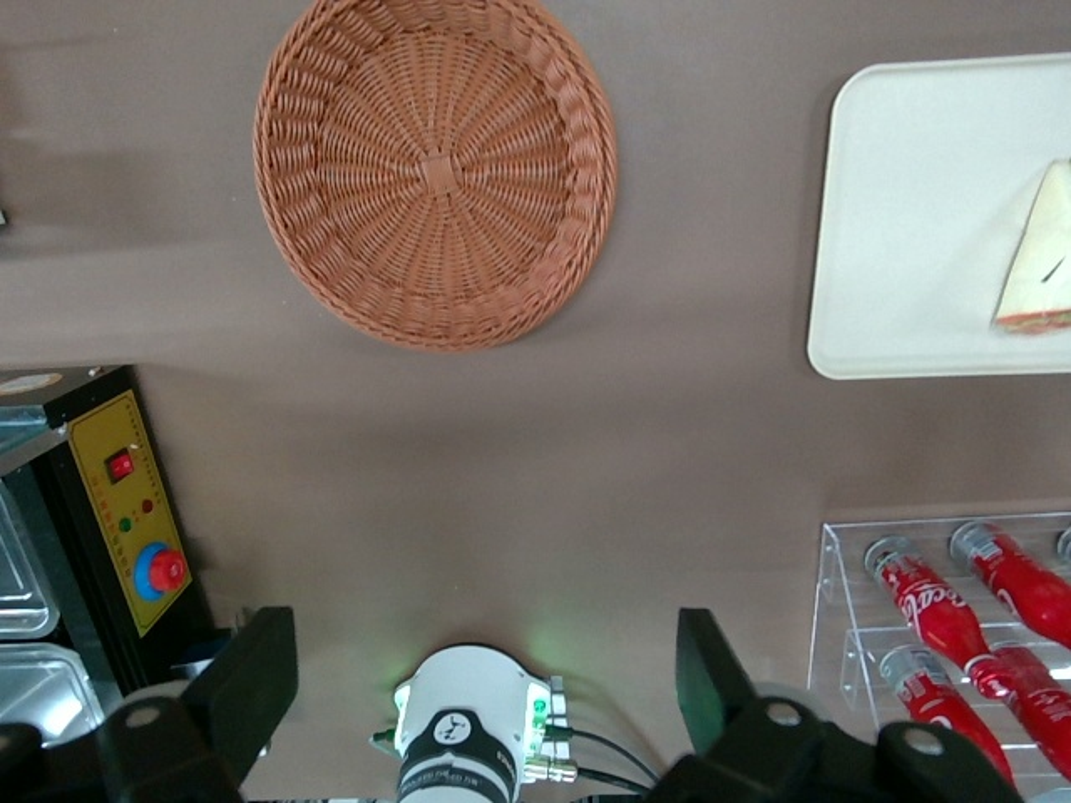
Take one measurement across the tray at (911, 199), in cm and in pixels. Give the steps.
True size: about 27.2 cm
Opposite edges: (938, 62), (938, 377)
Size in pixels = 377 - 62 = 315 px
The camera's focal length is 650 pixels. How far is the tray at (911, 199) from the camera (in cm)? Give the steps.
Distance from the camera = focal length * true size / size in pixels = 650 * 27.2 / 315 = 56.1 cm
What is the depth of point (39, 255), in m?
0.618
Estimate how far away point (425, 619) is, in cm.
75.7
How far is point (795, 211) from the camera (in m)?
0.570
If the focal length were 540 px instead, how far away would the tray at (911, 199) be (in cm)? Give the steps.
Distance from the camera = focal length * true size / size in pixels = 540 * 27.2 / 315 = 46.6 cm
